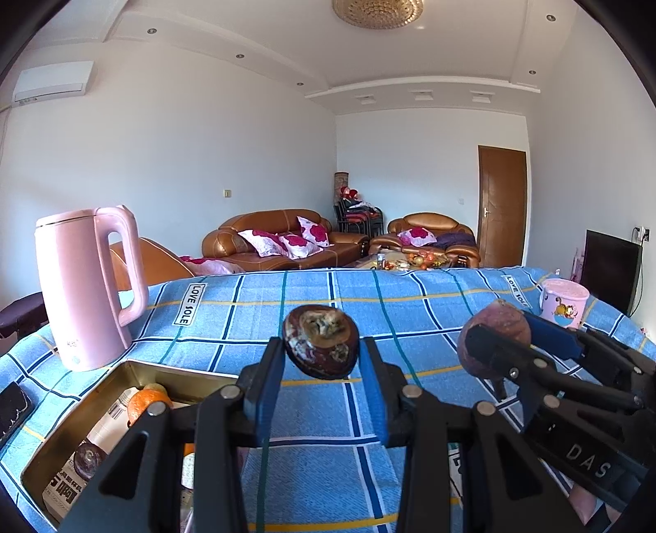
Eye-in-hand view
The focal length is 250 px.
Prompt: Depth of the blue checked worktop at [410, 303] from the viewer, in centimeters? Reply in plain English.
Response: Measured from the camera, the blue checked worktop at [410, 303] is 39.1 cm away.

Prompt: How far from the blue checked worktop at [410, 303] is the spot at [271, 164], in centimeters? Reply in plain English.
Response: Measured in 3D, the distance from the spot at [271, 164] to the blue checked worktop at [410, 303] is 322.1 cm.

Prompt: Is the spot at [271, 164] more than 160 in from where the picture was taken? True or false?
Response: false

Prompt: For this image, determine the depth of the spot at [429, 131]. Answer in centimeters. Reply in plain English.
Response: The depth of the spot at [429, 131] is 365.7 cm.

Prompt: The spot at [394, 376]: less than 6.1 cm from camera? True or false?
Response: false

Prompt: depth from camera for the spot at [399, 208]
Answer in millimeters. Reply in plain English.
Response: The spot at [399, 208] has a depth from the camera of 4176 mm.

